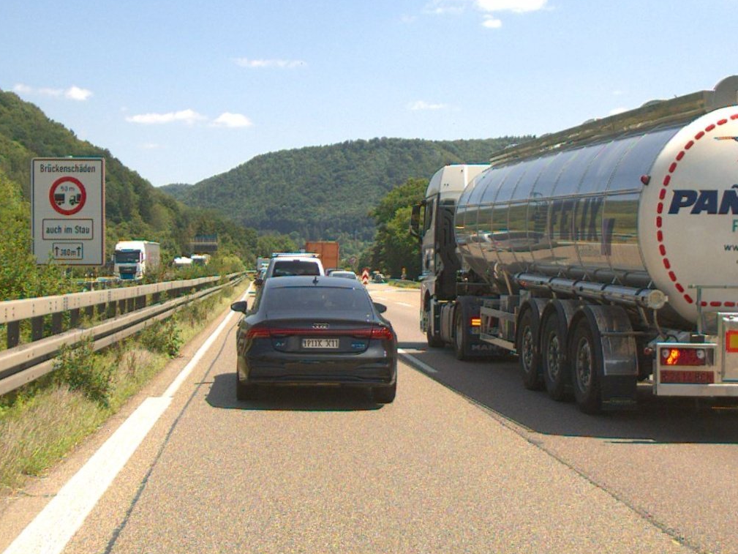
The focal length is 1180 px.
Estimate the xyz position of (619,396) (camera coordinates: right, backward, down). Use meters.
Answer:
(2.56, -12.25, 1.16)

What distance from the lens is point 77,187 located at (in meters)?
22.5

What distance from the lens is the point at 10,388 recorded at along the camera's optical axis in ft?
32.8

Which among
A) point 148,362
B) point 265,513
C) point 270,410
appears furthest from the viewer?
point 148,362

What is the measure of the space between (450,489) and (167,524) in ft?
7.34

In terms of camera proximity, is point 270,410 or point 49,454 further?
point 270,410

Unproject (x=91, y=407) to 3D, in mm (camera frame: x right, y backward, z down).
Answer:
(-2699, -11403, 1218)

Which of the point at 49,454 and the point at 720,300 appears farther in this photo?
the point at 720,300

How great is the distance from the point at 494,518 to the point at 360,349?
18.0 feet

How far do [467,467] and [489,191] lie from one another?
10609mm

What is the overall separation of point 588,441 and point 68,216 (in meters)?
14.2

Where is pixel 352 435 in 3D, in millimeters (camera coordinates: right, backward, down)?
(-158, -11169, 1419)

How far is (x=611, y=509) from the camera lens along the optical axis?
779 centimetres

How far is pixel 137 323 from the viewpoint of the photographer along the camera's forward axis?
67.2 ft

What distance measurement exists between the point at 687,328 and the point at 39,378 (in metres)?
7.12

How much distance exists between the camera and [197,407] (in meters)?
13.1

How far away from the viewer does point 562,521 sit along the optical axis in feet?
24.3

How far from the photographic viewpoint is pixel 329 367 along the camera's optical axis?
12506 mm

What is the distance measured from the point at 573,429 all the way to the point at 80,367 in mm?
4984

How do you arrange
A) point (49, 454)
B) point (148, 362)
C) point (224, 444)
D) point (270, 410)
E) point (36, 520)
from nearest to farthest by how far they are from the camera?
point (36, 520), point (49, 454), point (224, 444), point (270, 410), point (148, 362)

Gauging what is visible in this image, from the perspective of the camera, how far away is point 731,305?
11.3 m

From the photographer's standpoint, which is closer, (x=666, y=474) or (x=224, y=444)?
(x=666, y=474)

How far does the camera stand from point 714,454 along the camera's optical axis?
10418 millimetres
